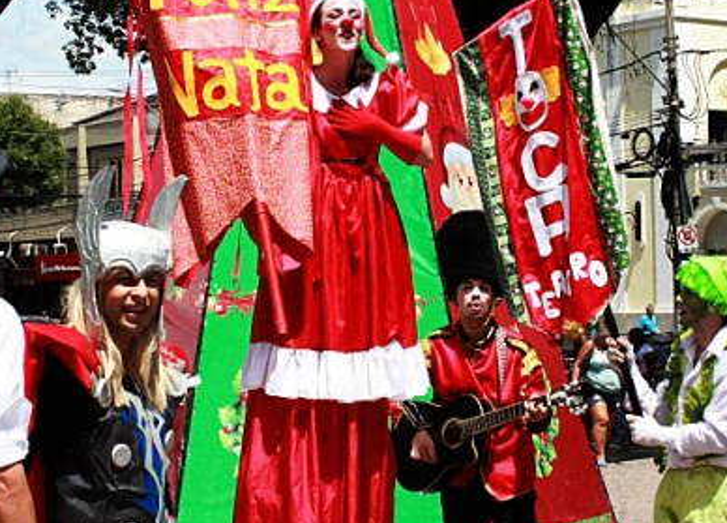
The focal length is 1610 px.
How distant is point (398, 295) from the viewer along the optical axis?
18.5 feet

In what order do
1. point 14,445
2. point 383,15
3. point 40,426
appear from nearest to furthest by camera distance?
point 14,445 < point 40,426 < point 383,15

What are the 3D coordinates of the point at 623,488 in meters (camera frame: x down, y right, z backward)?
(1.81, 2.07, -12.91)

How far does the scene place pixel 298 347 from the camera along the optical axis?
5456 mm

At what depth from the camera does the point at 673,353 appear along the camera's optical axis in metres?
6.08

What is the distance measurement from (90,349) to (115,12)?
16.2 metres

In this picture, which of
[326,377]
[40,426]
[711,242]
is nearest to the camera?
[40,426]

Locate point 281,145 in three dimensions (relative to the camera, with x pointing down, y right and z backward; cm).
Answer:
(-38, -27, -526)

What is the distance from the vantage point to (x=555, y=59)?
634cm

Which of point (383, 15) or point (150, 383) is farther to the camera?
point (383, 15)

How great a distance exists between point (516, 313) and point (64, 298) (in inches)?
117

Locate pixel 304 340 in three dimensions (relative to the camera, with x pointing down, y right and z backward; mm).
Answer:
(266, -200, -5470)

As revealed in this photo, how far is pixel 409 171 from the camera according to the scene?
24.3 feet

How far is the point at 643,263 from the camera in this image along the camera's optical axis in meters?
38.7

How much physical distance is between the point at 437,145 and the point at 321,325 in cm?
216

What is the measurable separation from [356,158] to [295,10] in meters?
0.57

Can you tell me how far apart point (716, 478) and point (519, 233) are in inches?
48.8

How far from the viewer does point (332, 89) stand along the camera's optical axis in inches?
222

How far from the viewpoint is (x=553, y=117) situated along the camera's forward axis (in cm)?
629

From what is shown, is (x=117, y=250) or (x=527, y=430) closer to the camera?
(x=117, y=250)

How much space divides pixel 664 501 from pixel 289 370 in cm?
145

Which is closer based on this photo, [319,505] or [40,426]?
[40,426]

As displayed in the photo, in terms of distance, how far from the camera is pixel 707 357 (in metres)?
5.68
